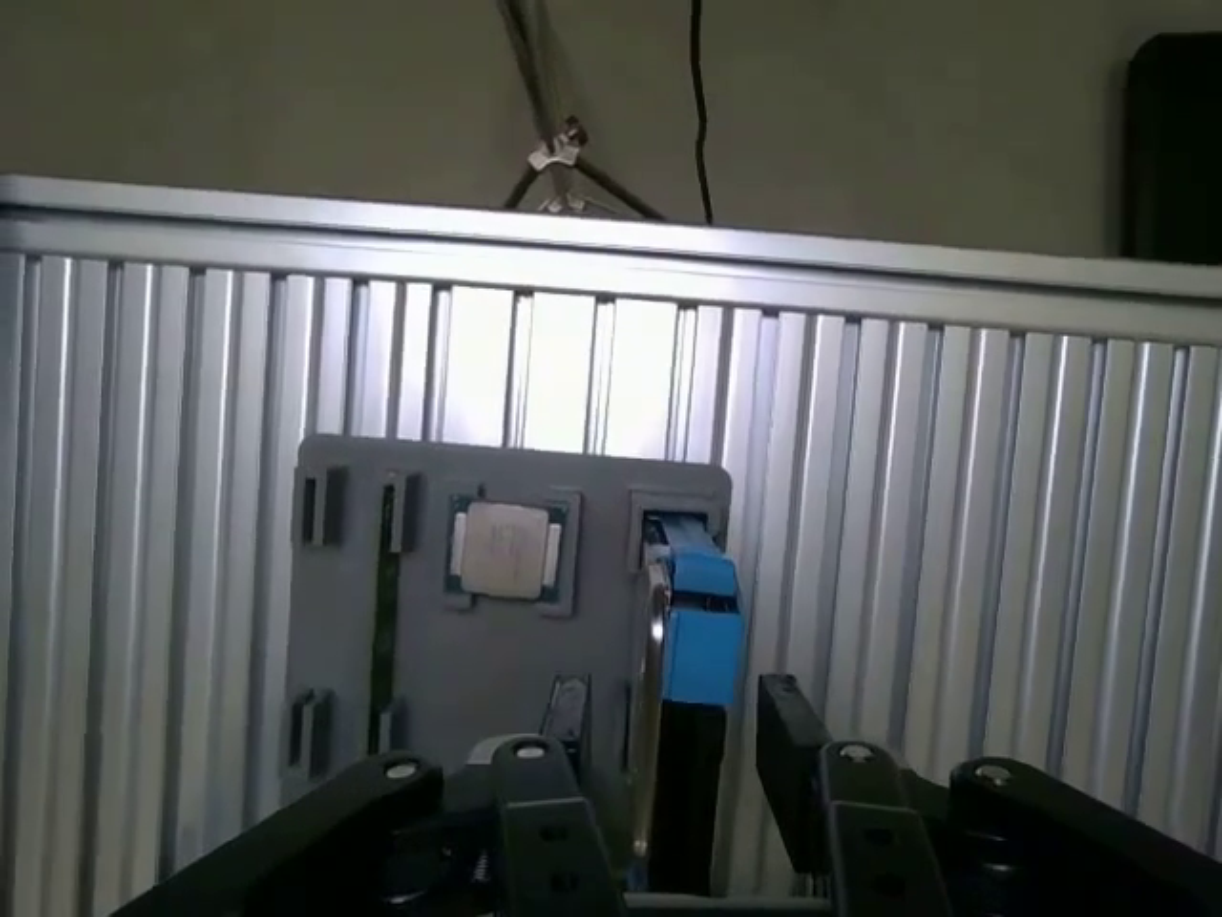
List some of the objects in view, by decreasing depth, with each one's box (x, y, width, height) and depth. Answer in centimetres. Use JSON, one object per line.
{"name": "gray plastic tray", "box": [283, 436, 448, 395], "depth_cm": 35.3}
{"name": "blue and black device", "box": [645, 514, 102, 380], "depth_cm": 20.9}

